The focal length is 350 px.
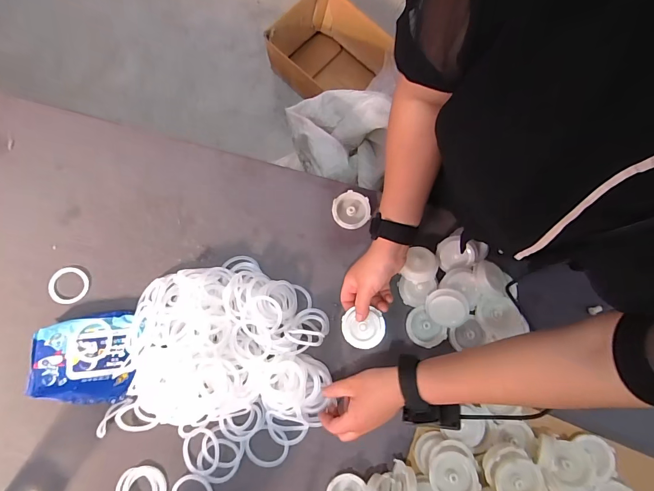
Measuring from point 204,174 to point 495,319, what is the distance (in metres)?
0.496

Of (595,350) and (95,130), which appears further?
(95,130)

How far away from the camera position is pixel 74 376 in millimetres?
499

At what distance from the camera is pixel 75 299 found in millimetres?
547

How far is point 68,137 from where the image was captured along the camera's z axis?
0.600 metres

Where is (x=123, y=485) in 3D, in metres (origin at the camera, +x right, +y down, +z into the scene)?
(-0.284, 0.333, 0.493)

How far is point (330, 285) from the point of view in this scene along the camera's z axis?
1.810 ft

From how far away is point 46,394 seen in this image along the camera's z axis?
0.492 metres

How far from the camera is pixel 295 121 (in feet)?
2.909

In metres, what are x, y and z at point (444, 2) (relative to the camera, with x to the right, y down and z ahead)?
(0.085, -0.176, 0.259)

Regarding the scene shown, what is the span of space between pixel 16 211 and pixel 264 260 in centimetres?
42.0

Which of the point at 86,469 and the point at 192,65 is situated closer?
the point at 86,469

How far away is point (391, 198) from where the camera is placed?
0.431 meters

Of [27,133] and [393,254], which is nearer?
[393,254]

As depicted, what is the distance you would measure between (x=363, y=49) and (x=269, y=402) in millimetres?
1429

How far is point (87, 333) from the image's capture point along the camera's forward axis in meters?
0.512

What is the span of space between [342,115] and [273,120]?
0.599 m

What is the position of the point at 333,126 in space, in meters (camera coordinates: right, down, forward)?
(0.016, -0.308, 0.917)

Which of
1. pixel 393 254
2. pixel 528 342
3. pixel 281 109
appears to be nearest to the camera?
pixel 528 342

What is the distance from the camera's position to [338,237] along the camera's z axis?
22.08 inches

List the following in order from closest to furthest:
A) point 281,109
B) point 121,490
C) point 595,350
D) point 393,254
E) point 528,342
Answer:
1. point 595,350
2. point 528,342
3. point 393,254
4. point 121,490
5. point 281,109

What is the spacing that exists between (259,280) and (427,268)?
249 mm

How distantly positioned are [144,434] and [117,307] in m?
0.190
